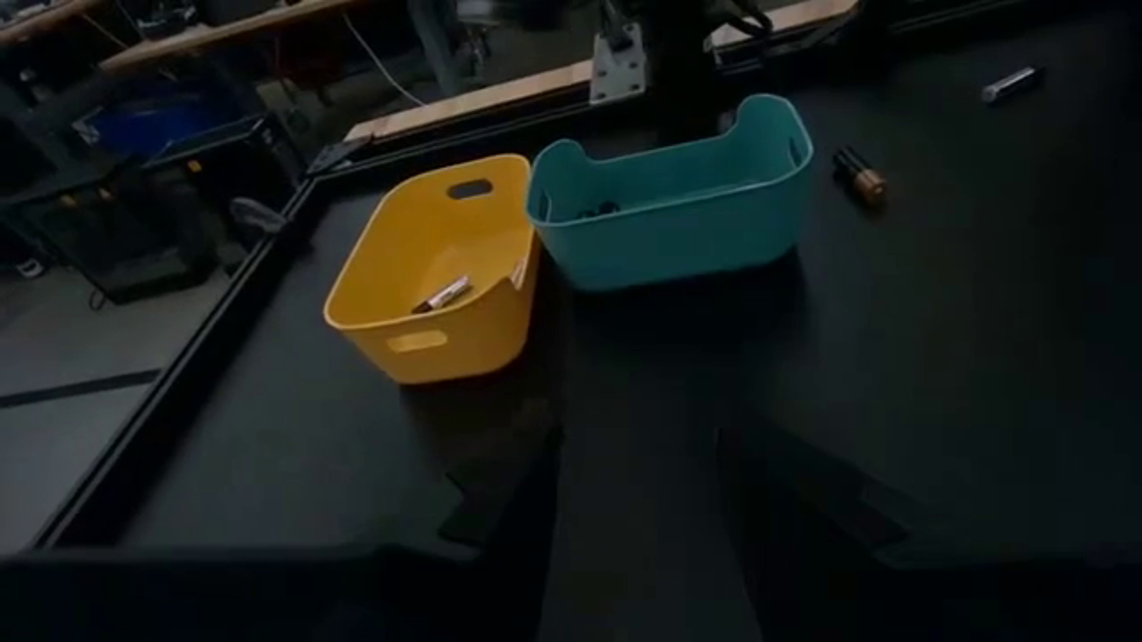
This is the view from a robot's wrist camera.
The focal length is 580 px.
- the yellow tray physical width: 11.6 cm.
